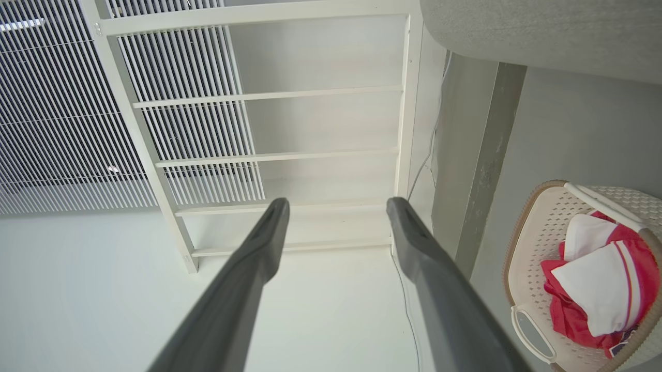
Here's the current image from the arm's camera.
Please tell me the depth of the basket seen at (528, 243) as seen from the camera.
Approximately 48.0 centimeters
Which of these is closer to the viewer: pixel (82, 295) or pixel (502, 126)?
Pixel (502, 126)
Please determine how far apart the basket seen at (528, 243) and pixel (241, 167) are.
Approximately 88.1 centimeters
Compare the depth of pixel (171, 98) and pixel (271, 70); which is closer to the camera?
Pixel (171, 98)
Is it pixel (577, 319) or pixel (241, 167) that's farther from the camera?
Pixel (241, 167)
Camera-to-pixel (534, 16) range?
Approximately 18.1 centimeters
